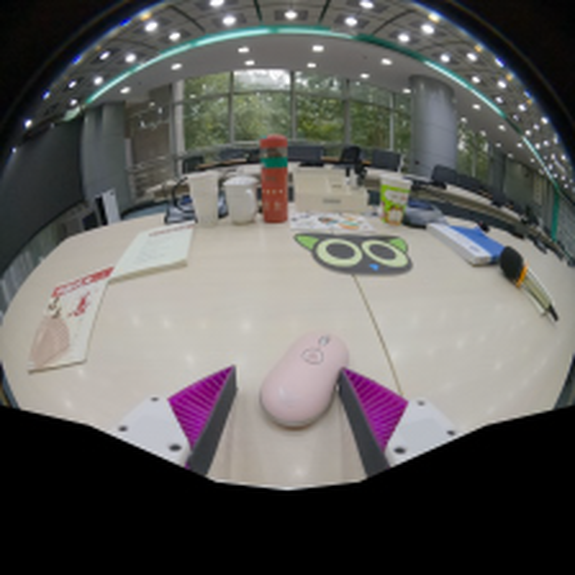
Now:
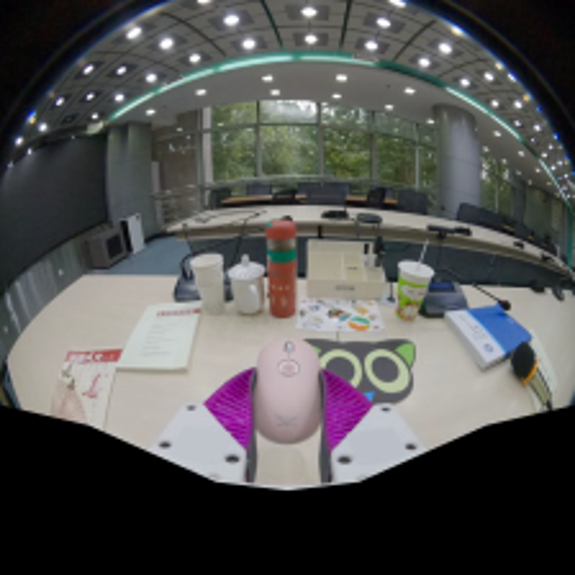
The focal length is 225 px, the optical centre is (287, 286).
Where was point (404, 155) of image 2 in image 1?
[378, 123]
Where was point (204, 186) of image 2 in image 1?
[176, 155]
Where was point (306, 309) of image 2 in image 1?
[297, 217]
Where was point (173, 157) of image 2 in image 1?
[144, 134]
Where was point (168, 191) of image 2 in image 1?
[140, 165]
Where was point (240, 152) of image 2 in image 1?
[210, 124]
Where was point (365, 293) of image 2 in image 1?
[351, 207]
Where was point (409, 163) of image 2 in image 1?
[383, 130]
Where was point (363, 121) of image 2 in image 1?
[337, 90]
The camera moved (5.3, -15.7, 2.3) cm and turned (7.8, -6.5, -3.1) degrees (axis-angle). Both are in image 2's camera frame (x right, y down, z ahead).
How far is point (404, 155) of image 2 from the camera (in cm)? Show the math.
In image 1: (378, 123)
Lens distortion: too large to triangulate
Estimated depth ~ 425.0 cm
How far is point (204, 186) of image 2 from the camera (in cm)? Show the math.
In image 1: (176, 155)
Lens distortion: too large to triangulate
Estimated depth ~ 464.9 cm
